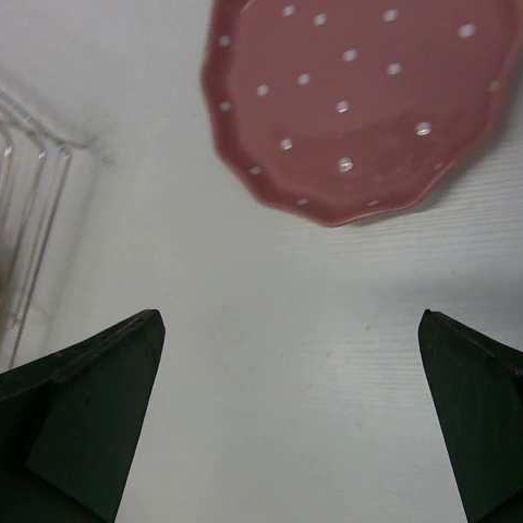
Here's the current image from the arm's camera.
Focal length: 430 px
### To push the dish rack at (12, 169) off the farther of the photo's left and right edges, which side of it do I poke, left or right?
left

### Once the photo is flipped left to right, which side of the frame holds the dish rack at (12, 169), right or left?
right

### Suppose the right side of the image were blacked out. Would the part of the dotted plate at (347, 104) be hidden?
yes

